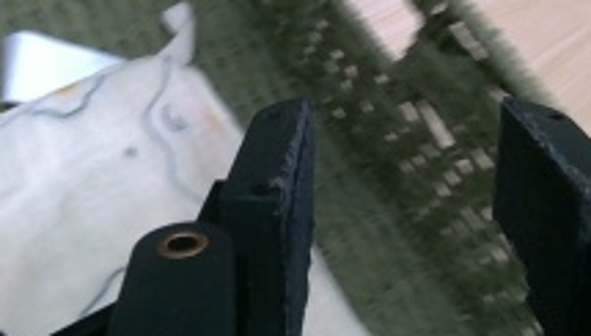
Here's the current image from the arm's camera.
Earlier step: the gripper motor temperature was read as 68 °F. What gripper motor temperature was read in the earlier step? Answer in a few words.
68 °F
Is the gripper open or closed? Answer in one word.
Open
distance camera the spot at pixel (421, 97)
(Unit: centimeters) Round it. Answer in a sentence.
Measured from the camera, the spot at pixel (421, 97) is 19 cm away.
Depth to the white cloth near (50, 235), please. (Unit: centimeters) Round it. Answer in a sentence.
The white cloth near (50, 235) appears at a camera distance of 21 cm.
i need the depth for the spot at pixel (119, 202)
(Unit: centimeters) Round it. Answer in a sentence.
The spot at pixel (119, 202) sits 21 cm from the camera.
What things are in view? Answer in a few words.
Black gripper, white cloth, green woven mat, wooden surface
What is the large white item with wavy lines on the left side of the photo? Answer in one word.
Cloth
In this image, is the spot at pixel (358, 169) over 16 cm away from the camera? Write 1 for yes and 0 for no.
1
